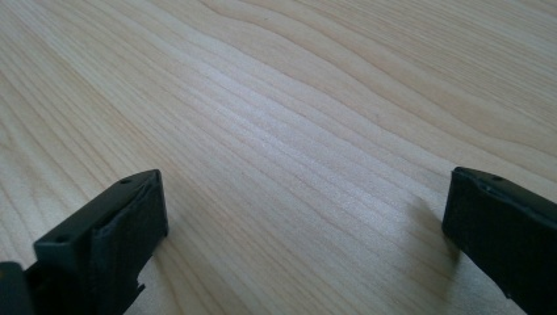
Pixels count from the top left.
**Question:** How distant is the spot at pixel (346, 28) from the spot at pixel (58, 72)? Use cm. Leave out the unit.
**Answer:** 13.6

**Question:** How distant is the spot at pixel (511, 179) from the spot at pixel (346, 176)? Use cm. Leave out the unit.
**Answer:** 6.1

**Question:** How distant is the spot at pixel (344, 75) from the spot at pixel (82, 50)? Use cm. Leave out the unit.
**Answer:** 12.3

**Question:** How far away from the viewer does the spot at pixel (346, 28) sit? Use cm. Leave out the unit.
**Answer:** 14.1

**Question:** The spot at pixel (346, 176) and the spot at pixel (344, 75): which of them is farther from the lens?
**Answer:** spot at pixel (344, 75)

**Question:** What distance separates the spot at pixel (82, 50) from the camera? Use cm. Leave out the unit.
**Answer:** 13.4

